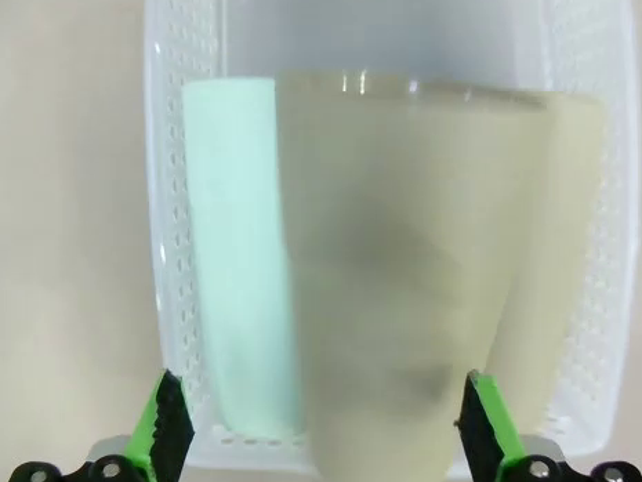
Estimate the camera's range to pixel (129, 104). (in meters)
About 0.283 m
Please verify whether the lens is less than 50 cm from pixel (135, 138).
Yes
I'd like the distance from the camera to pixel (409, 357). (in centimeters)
About 17.2 cm
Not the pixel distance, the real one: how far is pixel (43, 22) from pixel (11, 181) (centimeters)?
About 11.0 cm
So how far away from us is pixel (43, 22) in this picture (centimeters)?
About 28.4 cm
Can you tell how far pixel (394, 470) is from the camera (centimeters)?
About 19.4 cm
